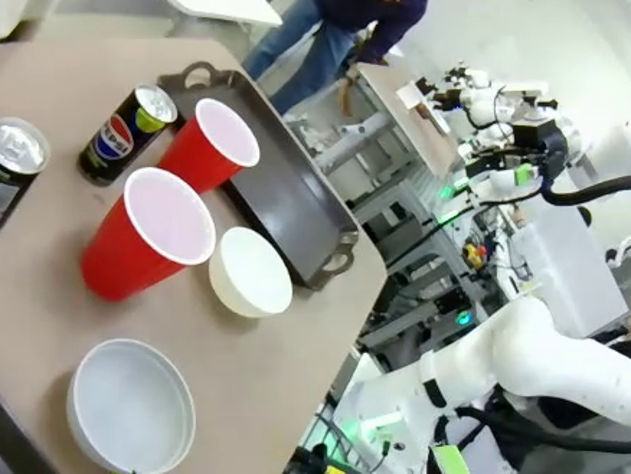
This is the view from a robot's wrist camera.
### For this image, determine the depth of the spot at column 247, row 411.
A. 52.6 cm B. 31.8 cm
A.

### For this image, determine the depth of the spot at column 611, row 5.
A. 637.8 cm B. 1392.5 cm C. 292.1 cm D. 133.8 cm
C.

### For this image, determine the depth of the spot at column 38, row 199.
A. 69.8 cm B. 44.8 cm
B.

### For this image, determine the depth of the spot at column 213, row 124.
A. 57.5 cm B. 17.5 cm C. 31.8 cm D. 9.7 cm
A.

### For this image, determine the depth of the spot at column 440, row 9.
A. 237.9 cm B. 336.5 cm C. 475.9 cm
B.

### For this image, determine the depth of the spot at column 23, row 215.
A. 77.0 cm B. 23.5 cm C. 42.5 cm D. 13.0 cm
C.

